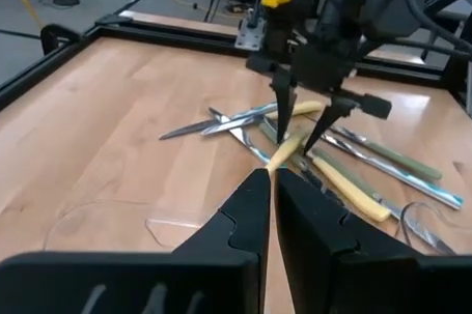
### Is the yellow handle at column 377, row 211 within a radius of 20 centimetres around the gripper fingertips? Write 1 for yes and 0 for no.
0

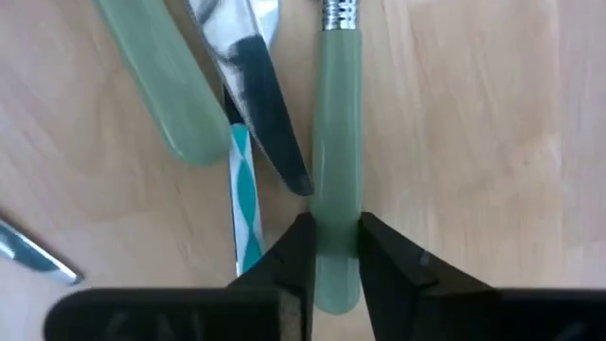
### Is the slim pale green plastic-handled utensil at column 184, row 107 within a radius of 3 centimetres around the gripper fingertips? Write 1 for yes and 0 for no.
0

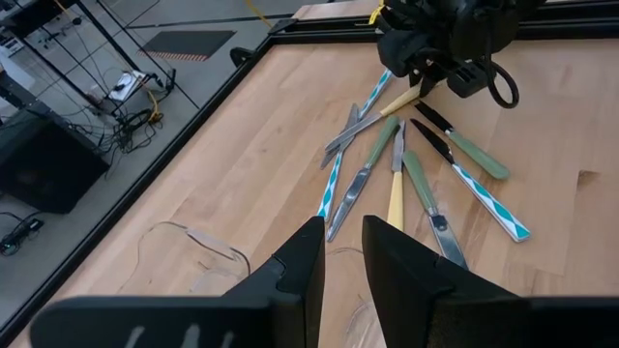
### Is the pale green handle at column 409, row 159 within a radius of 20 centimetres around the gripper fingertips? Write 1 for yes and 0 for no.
0

